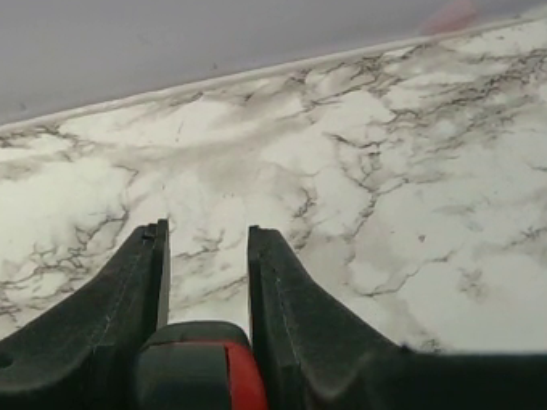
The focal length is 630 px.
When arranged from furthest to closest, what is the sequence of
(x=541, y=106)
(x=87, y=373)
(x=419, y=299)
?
1. (x=541, y=106)
2. (x=419, y=299)
3. (x=87, y=373)

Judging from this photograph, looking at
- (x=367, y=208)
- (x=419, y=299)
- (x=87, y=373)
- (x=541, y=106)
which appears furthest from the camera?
(x=541, y=106)

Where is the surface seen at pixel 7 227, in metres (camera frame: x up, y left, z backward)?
(-0.013, 0.151, -0.351)

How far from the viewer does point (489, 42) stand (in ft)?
1.34

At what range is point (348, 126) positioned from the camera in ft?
1.24

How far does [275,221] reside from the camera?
351 millimetres

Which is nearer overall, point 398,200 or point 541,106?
point 398,200

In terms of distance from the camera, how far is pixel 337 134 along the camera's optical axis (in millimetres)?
377

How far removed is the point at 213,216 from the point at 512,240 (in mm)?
161

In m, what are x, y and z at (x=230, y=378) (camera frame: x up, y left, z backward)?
(-0.023, 0.006, -0.084)

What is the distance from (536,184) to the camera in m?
0.36

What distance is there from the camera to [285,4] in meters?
0.37

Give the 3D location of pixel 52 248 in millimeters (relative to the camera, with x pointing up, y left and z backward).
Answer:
(-24, 122, -345)

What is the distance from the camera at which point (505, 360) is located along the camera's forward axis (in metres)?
0.04

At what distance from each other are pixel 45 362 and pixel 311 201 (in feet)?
0.94

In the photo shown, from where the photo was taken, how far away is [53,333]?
3.38 inches

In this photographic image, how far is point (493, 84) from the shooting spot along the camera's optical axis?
39.2 cm

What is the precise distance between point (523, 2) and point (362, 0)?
11.8cm

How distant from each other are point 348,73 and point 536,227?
14.4 centimetres

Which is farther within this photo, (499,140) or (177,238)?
(499,140)

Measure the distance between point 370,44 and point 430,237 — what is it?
0.14 meters

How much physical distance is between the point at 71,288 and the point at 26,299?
0.080ft

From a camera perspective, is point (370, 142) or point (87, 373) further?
point (370, 142)
